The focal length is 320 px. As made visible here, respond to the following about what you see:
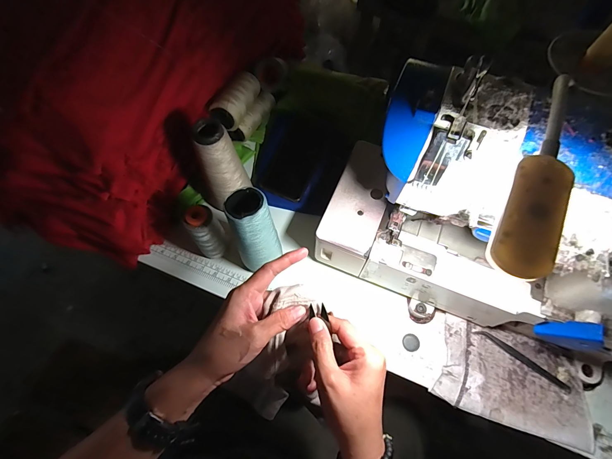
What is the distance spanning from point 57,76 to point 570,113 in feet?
1.54

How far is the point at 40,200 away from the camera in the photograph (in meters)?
0.45

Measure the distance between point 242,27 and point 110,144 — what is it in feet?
1.31

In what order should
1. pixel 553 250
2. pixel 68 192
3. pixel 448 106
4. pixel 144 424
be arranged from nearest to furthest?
pixel 553 250, pixel 448 106, pixel 144 424, pixel 68 192

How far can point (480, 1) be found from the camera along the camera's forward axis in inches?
46.68

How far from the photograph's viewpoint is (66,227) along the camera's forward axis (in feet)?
1.63

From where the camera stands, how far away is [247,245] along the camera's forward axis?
1.373 ft

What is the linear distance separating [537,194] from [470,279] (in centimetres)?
24.7

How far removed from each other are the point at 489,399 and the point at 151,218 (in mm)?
550

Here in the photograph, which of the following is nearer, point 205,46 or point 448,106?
point 448,106

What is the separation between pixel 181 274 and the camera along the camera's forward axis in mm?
522

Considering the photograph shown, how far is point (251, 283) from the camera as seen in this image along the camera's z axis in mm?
316

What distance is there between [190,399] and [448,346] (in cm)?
35.9

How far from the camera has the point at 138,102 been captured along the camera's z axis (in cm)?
41.5

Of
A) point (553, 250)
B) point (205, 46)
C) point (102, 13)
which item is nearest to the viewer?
point (553, 250)

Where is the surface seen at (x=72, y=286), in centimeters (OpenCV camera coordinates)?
(-98.0, 24.0, 133.9)

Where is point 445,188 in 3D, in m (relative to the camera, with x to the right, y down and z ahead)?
(0.149, -0.043, 0.340)

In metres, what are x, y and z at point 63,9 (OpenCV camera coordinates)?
(-0.246, -0.224, 0.324)

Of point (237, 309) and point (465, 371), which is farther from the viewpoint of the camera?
point (465, 371)

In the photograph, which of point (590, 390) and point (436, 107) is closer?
point (436, 107)

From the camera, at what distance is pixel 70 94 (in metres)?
0.34

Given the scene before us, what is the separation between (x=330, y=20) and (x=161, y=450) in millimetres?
1979

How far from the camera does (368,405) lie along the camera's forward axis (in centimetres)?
27.4
